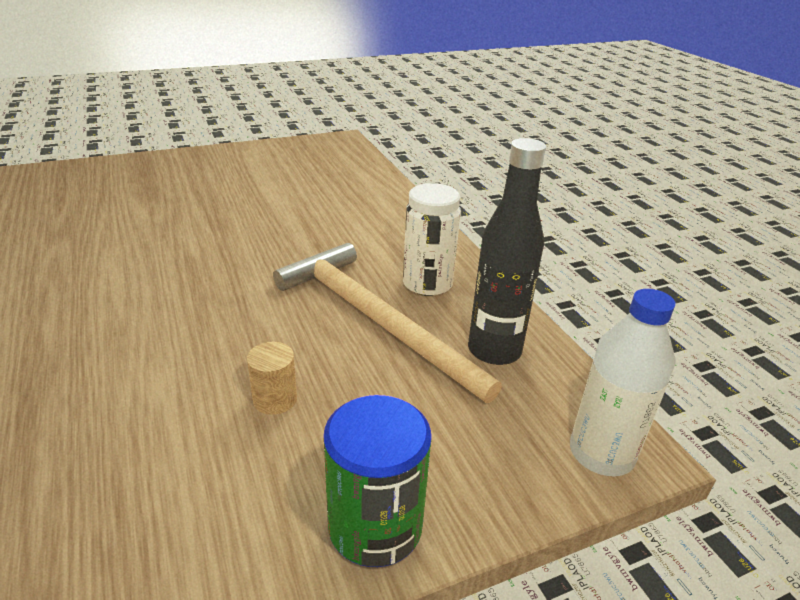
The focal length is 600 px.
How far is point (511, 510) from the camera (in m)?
0.491
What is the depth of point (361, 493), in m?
0.394
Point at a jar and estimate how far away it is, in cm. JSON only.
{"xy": [431, 238], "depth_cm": 68.6}
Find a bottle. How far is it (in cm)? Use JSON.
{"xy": [509, 261], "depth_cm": 56.6}
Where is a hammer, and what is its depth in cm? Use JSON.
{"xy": [387, 317], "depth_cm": 66.3}
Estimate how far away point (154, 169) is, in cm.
101.8
